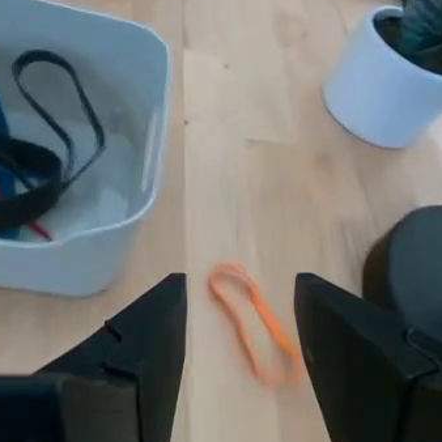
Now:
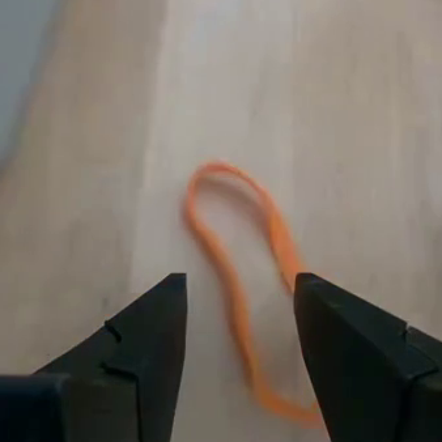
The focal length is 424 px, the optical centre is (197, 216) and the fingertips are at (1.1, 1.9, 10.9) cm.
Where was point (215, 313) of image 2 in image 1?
[231, 339]
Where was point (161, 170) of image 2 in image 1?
[195, 269]
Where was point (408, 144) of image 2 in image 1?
[315, 249]
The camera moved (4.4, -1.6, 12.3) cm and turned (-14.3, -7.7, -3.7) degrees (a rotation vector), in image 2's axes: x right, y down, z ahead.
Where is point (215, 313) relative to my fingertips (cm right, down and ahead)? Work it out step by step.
Same point in image 1: (231, 339)
Lens distortion: small
With the camera's turn undone = (231, 339) rotated by (14.3, 7.7, 3.7) degrees = (282, 235)
Parallax in y = 235 - 313 = -78 px
Pixels from centre = 235 - 216 = 19 px
Depth = (focal length * move down - pixels from centre * move ahead) / parallax = (424 * (-1.6) - 19 * 12.3) / (-78) = (-678.4 - 233.7) / (-78) = -912.1 / (-78) = 11.7 cm
Right of the camera = (x - centre x) * depth / focal length = (215 - 197) * 11.7 / 424 = 0.5 cm
Down from the camera = (y - centre y) * depth / focal length = (313 - 216) * 11.7 / 424 = 2.7 cm
Offset = (right, down, depth) - fingertips = (0.5, 2.7, 11.7) - (1.1, 1.9, 10.9) = (-0.6, 0.8, 0.8) cm
If I closed now, would that point be between the fingertips? maybe
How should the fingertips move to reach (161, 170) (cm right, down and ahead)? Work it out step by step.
Same point in image 1: (195, 269)
Lens distortion: small
With the camera's turn undone = (195, 269) rotated by (14.3, 7.7, 3.7) degrees = (253, 164)
Parallax in x = 253 - 161 = 92 px
Pixels from centre = 253 - 197 = 56 px
Depth = (focal length * move right - pixels from centre * move ahead) / parallax = (424 * 4.4 - 56 * 12.3) / 92 = (1865.6 - 688.8) / 92 = 1176.8 / 92 = 12.8 cm
Right of the camera = (x - centre x) * depth / focal length = (161 - 197) * 12.8 / 424 = -1.1 cm
Down from the camera = (y - centre y) * depth / focal length = (170 - 216) * 12.8 / 424 = -1.4 cm
Offset = (right, down, depth) - fingertips = (-1.1, -1.4, 12.8) - (1.1, 1.9, 10.9) = (-2.2, -3.3, 1.9) cm
If I closed now, would that point be between the fingertips? no
